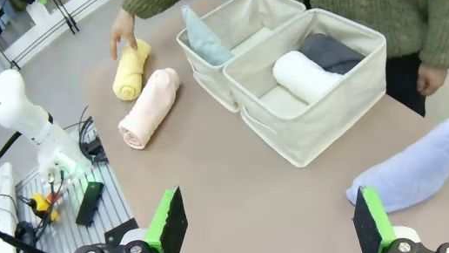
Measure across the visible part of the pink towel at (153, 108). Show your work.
True size ≈ 8.1 cm
Endpoints: (137, 98), (164, 116)
Apparent size = √((164 - 137)² + (116 - 98)²) = 32 px
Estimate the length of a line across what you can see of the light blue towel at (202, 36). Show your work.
True size ≈ 6.5 cm
Endpoints: (191, 47), (210, 29)
Apparent size = √((210 - 191)² + (47 - 29)²) = 26 px
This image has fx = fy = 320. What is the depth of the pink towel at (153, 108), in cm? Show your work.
Depth = focal length × true size / apparent size = 320 × 8.1 / 32 = 81.0 cm
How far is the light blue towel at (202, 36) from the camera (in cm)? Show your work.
Depth = focal length × true size / apparent size = 320 × 6.5 / 26 = 80.0 cm
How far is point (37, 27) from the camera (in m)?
3.444
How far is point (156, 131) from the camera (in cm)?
77.6
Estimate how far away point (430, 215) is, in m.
0.485
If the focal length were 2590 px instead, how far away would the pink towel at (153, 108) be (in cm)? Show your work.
Depth = focal length × true size / apparent size = 2590 × 8.1 / 32 = 655.6 cm
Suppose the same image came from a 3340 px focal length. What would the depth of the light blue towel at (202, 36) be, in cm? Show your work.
Depth = focal length × true size / apparent size = 3340 × 6.5 / 26 = 835.0 cm
